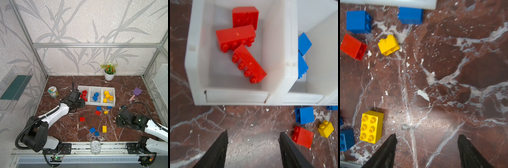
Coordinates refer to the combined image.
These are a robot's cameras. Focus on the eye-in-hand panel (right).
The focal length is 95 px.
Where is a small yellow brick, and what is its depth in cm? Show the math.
Pixel: (388, 45)
Opposite edges: (379, 49), (397, 40)
Size in pixels = sqrt((397 - 379)^2 + (49 - 40)^2) = 20 px
True size: about 3.5 cm
Depth = focal length * true size / size in pixels = 95 * 3.5 / 20 = 16.6 cm
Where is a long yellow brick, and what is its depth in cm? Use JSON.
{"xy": [371, 126], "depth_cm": 17.5}
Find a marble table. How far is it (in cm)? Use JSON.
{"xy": [483, 72], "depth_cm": 16.3}
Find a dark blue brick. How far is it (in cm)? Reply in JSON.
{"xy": [341, 140], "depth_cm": 18.3}
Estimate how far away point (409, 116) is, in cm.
18.4
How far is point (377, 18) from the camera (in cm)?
18.5
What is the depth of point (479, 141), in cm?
16.8
